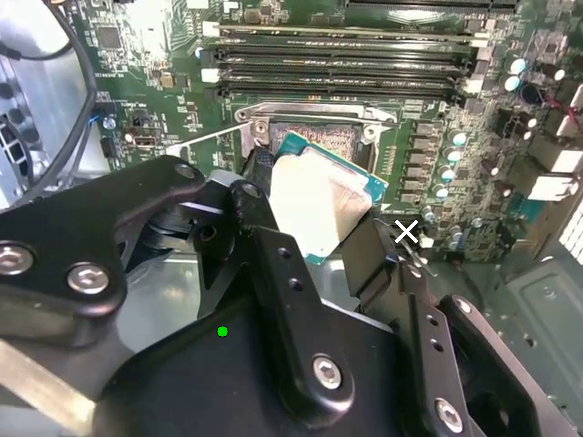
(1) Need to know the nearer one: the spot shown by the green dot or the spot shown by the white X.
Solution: The spot shown by the green dot.
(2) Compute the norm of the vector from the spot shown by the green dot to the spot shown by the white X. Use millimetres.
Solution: About 233 millimeters.
